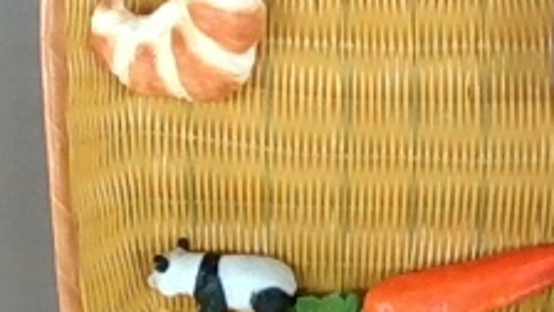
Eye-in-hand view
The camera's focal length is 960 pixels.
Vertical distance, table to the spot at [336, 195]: 0.0 cm
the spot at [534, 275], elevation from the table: 2.7 cm
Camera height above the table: 59.8 cm
